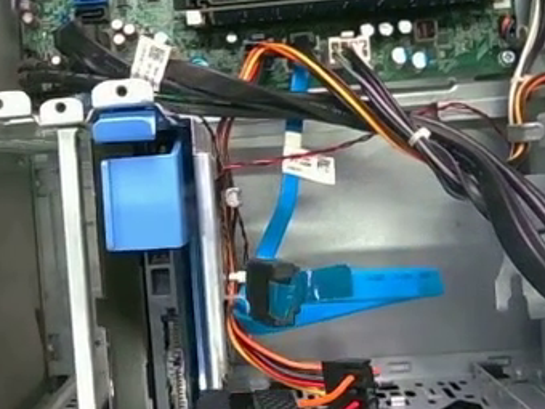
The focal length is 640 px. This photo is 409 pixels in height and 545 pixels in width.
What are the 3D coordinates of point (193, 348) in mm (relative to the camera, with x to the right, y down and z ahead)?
(-24, 43, 189)

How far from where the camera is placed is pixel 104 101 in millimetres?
172

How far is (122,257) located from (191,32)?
0.534ft

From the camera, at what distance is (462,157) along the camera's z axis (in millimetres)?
262

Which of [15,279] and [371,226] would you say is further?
[371,226]

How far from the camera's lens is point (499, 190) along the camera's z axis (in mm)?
239

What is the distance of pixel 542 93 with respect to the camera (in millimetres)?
287

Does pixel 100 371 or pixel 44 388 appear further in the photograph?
pixel 44 388

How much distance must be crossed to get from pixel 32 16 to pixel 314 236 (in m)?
0.181

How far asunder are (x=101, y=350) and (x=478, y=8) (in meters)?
0.242

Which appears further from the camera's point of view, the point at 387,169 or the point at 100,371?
the point at 387,169

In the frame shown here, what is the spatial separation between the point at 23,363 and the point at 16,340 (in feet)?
0.041

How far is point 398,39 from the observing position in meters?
0.313

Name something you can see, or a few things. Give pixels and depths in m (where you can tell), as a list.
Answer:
- hard drive (143, 202): 0.176 m
- light-blue flat cable (374, 286)

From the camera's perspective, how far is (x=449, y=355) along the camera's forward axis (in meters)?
0.343

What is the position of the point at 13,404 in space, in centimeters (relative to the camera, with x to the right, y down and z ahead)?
(-10.9, 8.5, 26.1)

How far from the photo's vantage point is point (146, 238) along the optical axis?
17.6cm

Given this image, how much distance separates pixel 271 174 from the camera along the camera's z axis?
0.334m
